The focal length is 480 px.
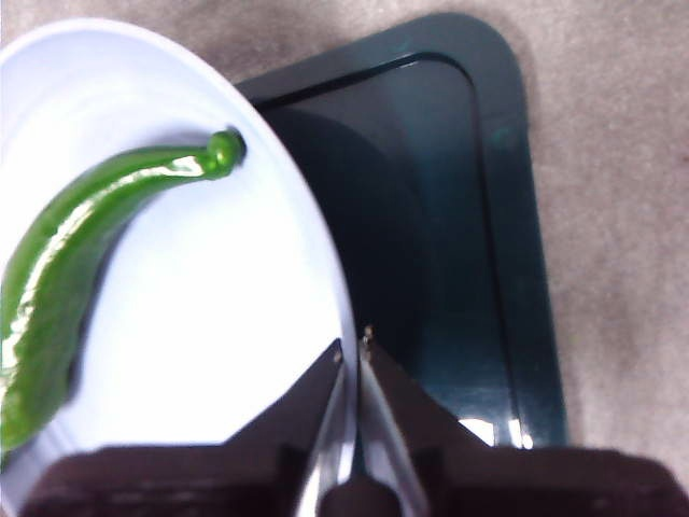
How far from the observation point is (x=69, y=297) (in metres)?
0.18

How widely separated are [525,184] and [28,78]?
0.16m

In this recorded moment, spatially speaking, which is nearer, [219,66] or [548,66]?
[548,66]

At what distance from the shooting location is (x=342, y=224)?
16.0cm

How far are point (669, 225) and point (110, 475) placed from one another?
130 mm

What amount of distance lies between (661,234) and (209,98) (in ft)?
0.42

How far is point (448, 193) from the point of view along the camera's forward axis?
143 mm

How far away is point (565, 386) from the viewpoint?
0.13 metres

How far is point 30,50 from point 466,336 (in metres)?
0.16

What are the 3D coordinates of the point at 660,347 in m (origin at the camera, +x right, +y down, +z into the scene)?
(0.078, 0.023, 0.124)

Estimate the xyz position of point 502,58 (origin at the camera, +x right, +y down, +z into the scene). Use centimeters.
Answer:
(4.1, -5.4, 13.3)

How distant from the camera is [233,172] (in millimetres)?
151

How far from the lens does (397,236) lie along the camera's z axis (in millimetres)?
151

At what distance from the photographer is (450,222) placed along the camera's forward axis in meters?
0.14

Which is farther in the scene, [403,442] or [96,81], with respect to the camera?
[96,81]

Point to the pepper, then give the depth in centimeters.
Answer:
(64, 259), 16.6 centimeters

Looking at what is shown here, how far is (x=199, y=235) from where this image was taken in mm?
162

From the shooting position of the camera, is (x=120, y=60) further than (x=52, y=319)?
No
